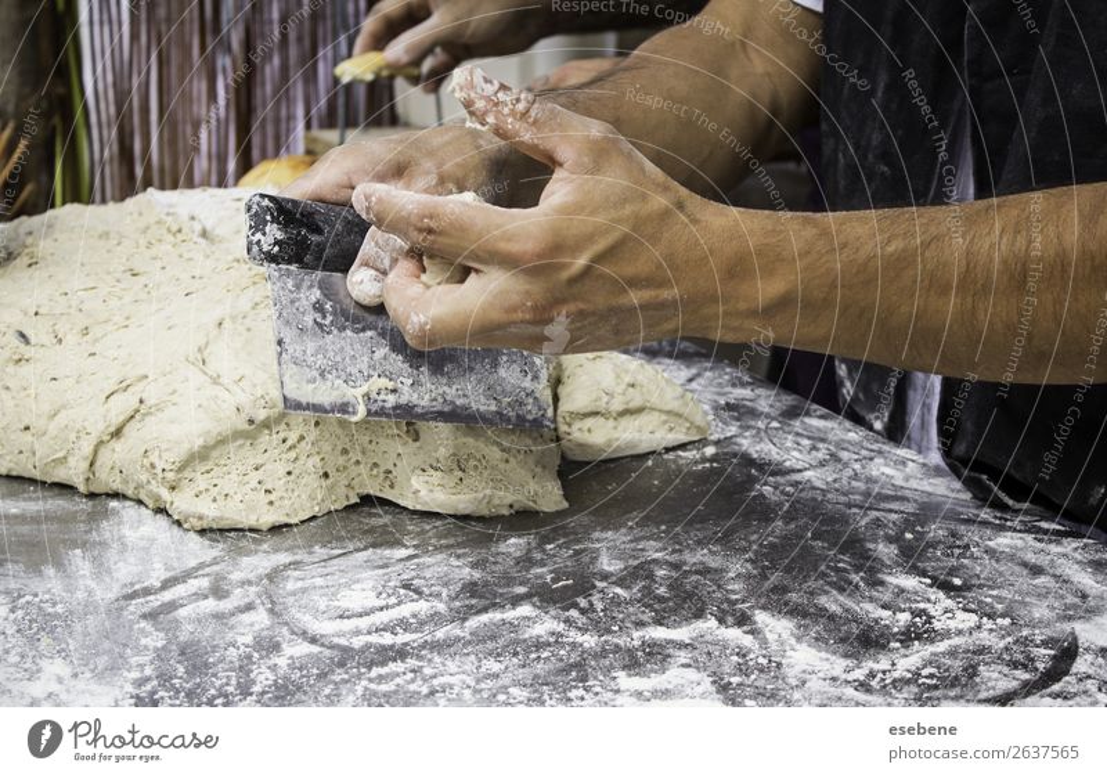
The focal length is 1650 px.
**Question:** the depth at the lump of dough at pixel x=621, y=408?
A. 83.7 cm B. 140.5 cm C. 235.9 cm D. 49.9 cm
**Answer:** A.

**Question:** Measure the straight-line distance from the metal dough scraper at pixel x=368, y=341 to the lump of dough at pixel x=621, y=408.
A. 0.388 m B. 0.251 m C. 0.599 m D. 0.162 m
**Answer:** D.

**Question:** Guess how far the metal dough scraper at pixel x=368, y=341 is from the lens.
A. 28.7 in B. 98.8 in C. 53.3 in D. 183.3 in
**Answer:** A.

